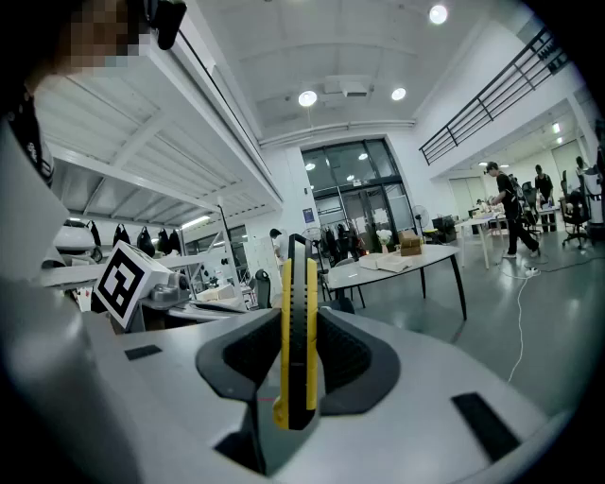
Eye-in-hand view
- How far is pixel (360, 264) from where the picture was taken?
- 1.29 m
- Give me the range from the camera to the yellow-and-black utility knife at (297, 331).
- 0.10 m
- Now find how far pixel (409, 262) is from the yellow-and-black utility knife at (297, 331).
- 1.12 m
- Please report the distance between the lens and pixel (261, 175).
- 2.59 m
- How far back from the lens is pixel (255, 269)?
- 4.05 m
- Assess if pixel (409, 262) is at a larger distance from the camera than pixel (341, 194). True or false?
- false
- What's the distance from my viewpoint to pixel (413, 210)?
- 4.20 m
